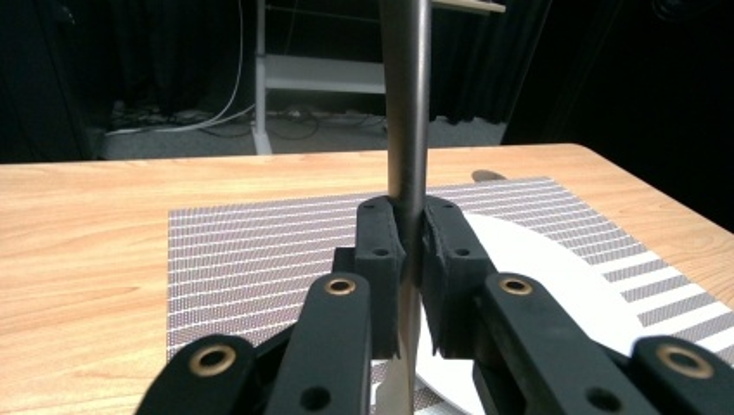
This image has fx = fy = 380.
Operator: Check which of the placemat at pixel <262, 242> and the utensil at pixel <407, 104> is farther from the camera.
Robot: the placemat
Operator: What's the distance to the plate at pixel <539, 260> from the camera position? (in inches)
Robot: 13.2 in
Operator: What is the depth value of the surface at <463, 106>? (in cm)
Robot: 235.6 cm
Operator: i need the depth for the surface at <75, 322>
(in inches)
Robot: 8.9 in
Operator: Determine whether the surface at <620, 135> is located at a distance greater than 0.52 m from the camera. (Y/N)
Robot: Y
